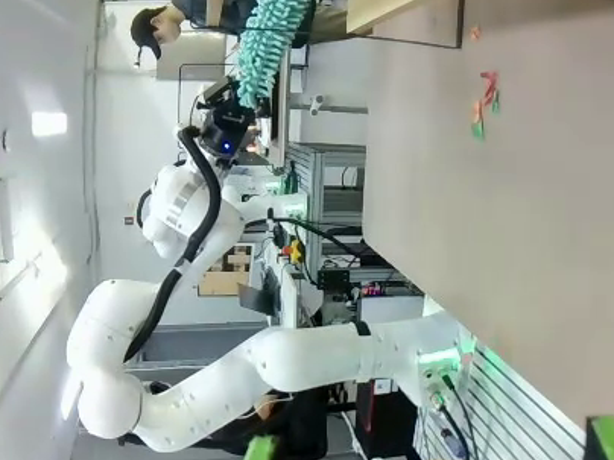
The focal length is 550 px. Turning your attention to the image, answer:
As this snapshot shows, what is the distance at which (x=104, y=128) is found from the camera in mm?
5592

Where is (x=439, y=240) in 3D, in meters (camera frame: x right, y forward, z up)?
(0.190, 0.779, -0.014)

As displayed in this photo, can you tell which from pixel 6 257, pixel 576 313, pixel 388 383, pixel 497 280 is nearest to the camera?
pixel 576 313

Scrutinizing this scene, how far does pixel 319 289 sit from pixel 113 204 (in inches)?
157.78

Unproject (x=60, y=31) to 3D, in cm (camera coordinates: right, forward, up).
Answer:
(-212.6, 423.7, 172.9)

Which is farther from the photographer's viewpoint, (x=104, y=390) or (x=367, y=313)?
(x=367, y=313)

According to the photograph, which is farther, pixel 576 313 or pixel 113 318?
pixel 113 318

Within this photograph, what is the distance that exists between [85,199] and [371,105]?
4.924 meters

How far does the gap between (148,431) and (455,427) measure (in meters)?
0.555

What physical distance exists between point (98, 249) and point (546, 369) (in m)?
5.860

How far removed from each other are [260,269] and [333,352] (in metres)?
2.438

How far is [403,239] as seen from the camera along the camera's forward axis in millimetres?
925

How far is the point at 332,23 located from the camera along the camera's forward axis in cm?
271.5

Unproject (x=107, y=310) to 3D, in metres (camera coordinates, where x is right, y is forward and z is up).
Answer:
(-0.348, 0.912, -0.133)

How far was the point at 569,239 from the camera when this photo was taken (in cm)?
48.7

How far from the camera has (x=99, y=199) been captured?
5.737 metres

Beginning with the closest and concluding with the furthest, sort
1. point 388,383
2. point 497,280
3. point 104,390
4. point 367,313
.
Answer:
point 497,280
point 104,390
point 388,383
point 367,313

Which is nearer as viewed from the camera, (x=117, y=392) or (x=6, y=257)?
(x=117, y=392)

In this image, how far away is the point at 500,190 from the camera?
61.4 centimetres

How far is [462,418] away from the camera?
38.09 inches

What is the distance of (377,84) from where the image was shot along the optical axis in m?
1.042

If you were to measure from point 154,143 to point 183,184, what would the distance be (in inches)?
198.95

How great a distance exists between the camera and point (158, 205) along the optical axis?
990 millimetres
